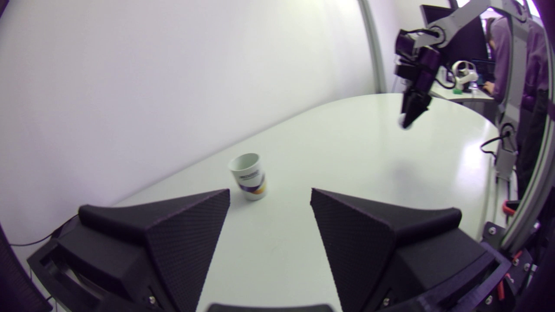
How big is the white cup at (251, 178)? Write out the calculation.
Actual size ~ 12.2 cm
Edge pixels: (240, 155), (261, 197)
Size in pixels = sqrt((261 - 240)**2 + (197 - 155)**2) = 47 px
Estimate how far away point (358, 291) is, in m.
0.054
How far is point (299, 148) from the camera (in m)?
0.668
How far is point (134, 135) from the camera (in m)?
0.648
